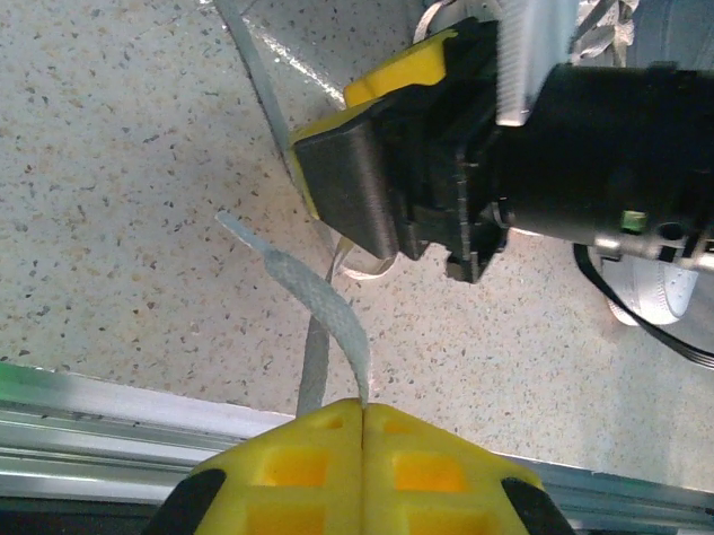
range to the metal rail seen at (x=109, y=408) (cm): 19
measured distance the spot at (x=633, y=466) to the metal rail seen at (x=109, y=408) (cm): 50
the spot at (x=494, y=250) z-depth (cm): 16
